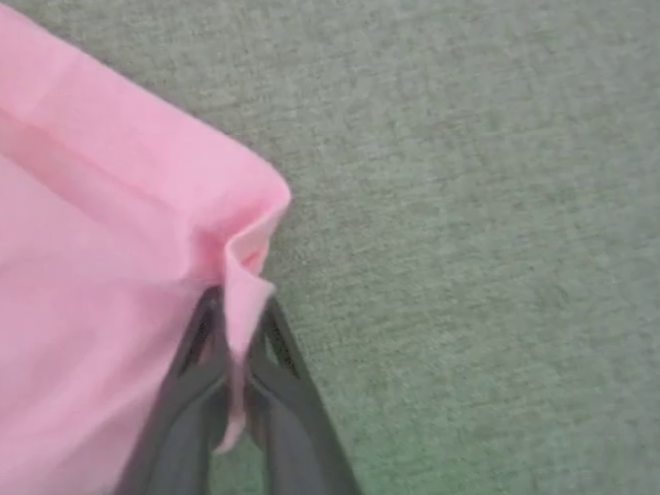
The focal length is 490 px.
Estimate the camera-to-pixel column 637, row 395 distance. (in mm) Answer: 109 mm.
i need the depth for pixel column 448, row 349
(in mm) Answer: 104 mm.
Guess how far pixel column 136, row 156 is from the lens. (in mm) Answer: 95 mm.
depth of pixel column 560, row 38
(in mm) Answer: 118 mm.
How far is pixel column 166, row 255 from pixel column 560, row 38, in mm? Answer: 99 mm.
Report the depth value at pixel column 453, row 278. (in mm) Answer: 106 mm.
